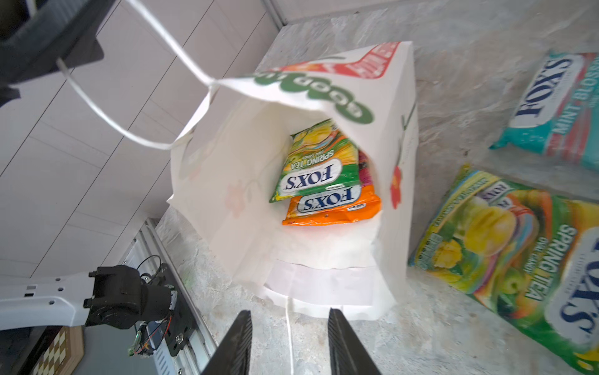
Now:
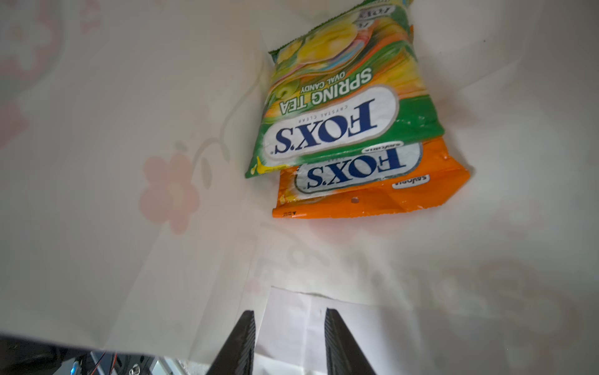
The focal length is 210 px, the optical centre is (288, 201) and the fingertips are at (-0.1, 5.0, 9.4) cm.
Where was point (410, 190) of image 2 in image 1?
[355, 211]
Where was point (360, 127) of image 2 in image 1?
[325, 177]
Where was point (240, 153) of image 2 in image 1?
[267, 188]
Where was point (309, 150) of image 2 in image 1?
[302, 188]
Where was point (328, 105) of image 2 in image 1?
[314, 166]
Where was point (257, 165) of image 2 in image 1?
[276, 195]
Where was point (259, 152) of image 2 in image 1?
[278, 188]
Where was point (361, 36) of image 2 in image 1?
[332, 134]
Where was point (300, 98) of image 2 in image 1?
[301, 162]
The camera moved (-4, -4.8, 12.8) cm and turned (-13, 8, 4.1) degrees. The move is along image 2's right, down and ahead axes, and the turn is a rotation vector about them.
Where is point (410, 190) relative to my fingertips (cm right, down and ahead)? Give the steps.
Same point in image 1: (355, 211)
Lens distortion: small
Corrected for the turn = (355, 211) rotated by (13, -8, -4.1) degrees = (323, 160)
Parallax in x = 323 - 410 = -87 px
Pixels from centre = 323 - 288 = 35 px
Depth = (focal length * move right - pixels from centre * move ahead) / parallax = (210 * (-4) - 35 * 12.8) / (-87) = (-840 - 448) / (-87) = -1288 / (-87) = 14.8 cm
Right of the camera = (x - centre x) * depth / focal length = (410 - 288) * 14.8 / 210 = 8.6 cm
Down from the camera = (y - centre y) * depth / focal length = (190 - 201) * 14.8 / 210 = -0.8 cm
Offset = (right, down, depth) - fingertips = (8.6, -0.8, 14.8) - (-0.1, 5.0, 9.4) = (8.7, -5.8, 5.4) cm
Between the fingers? no
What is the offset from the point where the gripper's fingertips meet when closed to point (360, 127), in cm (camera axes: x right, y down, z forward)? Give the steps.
Same point in image 1: (325, 177)
Lens distortion: small
Corrected for the turn = (325, 177) rotated by (13, -8, -4.1) degrees = (293, 126)
Parallax in x = 293 - 360 = -67 px
Pixels from centre = 293 - 288 = 5 px
Depth = (focal length * move right - pixels from centre * move ahead) / parallax = (210 * (-4) - 5 * 12.8) / (-67) = (-840 - 64) / (-67) = -904 / (-67) = 13.5 cm
Right of the camera: about 4.6 cm
Down from the camera: about -4.5 cm
Offset = (right, down, depth) - fingertips = (4.6, -4.5, 13.5) - (-0.1, 5.0, 9.4) = (4.7, -9.5, 4.1) cm
Between the fingers? no
